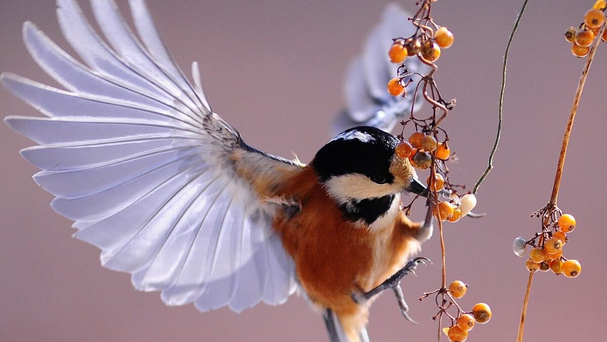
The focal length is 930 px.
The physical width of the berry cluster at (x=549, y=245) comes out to 1.8 cm.
